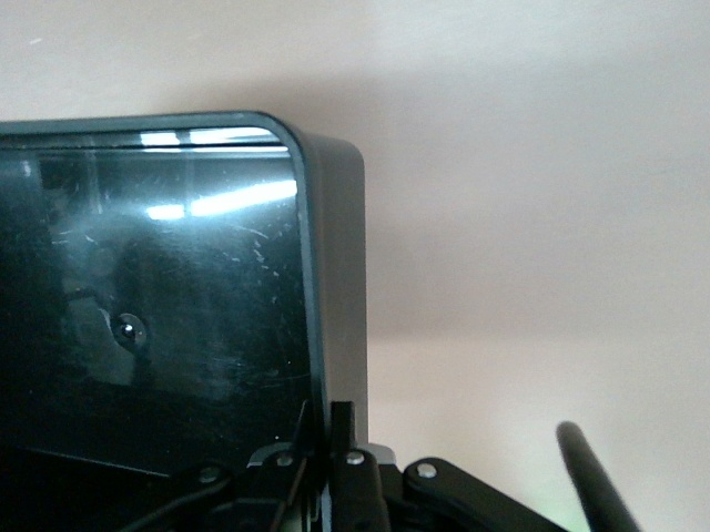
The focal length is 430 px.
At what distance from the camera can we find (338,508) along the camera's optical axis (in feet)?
0.295

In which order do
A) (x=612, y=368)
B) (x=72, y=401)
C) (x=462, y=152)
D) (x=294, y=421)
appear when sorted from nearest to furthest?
(x=294, y=421), (x=72, y=401), (x=462, y=152), (x=612, y=368)

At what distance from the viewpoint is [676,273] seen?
41.9 centimetres

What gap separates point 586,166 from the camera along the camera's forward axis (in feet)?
1.249

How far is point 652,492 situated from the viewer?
1.818ft

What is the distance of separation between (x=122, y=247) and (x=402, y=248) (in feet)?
0.868

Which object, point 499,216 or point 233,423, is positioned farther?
point 499,216

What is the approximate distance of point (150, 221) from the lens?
0.215 m

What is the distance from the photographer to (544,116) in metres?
0.366

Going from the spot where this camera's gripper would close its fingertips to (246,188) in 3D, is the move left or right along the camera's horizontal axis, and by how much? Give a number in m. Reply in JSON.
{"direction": "left", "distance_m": 0.041}

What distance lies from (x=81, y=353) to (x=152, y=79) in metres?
0.249

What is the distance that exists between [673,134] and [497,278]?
193 millimetres

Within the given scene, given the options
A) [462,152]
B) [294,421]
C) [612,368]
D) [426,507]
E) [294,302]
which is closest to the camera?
[426,507]

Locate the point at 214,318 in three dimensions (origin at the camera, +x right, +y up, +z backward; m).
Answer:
(-0.077, -0.027, -0.229)

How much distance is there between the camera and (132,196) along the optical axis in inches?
8.34

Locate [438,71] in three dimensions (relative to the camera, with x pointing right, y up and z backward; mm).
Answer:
(67, 164, -356)

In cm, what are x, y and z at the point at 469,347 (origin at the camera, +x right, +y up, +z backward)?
(12.4, -8.8, -47.5)

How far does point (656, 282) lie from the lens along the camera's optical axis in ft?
1.394

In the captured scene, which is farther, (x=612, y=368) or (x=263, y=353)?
(x=612, y=368)

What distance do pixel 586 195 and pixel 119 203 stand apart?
376 mm

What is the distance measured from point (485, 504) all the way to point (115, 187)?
210 mm

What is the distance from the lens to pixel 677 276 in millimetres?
420

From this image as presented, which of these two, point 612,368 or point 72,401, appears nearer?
point 72,401

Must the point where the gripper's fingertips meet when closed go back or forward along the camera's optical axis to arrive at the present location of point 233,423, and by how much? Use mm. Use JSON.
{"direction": "forward", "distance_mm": 86}

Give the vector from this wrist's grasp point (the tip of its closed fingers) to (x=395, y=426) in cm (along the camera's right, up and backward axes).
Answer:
(5.8, -13.8, -37.0)

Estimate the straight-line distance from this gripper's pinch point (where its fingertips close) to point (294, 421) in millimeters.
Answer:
86

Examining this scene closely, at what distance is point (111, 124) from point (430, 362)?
420 mm
